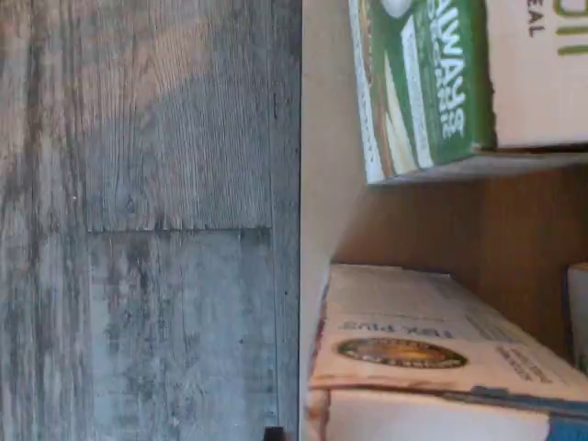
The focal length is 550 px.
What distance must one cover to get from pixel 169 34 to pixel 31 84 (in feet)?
0.34

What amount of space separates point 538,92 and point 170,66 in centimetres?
32.8

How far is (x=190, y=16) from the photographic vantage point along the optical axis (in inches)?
15.19

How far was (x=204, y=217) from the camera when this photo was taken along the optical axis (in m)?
0.39

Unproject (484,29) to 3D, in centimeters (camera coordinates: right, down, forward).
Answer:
(3.3, -3.7, 10.2)

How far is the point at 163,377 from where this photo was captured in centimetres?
39.7

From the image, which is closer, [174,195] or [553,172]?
[553,172]

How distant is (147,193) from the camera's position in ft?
1.29

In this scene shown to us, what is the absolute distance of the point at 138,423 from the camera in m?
0.40

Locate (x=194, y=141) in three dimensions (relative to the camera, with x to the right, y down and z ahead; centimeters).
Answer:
(-7.5, -6.3, 38.9)

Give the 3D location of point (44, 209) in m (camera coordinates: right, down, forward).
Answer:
(-0.183, -0.015, 0.398)

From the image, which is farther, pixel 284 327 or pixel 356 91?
pixel 284 327

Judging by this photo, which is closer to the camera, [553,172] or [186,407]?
[553,172]

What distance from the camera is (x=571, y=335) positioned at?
0.29m

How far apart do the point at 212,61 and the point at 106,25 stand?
0.08 m

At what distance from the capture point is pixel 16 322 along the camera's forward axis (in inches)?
15.86

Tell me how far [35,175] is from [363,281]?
26.7cm

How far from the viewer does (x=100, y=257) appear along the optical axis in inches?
15.58

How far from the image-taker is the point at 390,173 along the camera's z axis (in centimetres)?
20.9

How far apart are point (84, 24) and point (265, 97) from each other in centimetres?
13.8
